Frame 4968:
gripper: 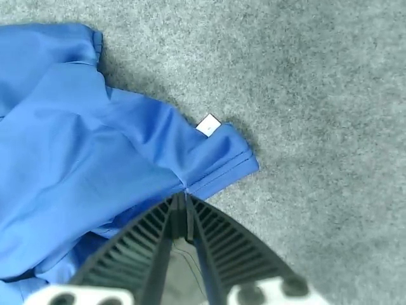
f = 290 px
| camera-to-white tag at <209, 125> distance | 22.9 centimeters |
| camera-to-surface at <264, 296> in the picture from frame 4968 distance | 7.4 centimeters |
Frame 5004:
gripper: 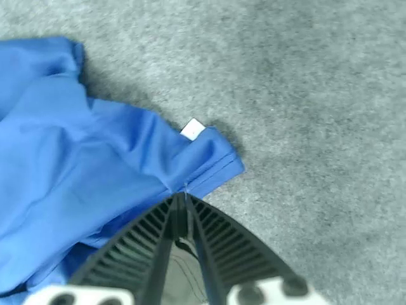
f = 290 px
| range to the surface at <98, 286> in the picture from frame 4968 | 8.0 centimeters |
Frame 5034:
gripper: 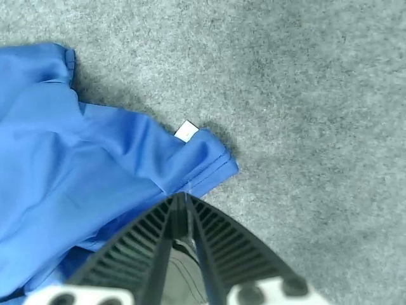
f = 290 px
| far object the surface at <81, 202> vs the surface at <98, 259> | the surface at <81, 202> |
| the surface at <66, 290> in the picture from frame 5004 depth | 7.3 centimeters |
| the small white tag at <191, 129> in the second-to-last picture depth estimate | 23.1 centimeters |
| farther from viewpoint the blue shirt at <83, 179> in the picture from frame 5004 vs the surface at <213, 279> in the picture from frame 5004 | the blue shirt at <83, 179> in the picture from frame 5004 |
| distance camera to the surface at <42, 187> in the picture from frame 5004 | 20.8 centimeters |
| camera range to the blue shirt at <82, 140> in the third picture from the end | 21.1 centimeters |
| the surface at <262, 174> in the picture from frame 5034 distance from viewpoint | 23.8 centimeters |
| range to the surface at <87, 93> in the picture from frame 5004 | 23.3 centimeters |
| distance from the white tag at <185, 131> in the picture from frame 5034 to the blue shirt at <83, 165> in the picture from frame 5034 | 8.2 centimeters |
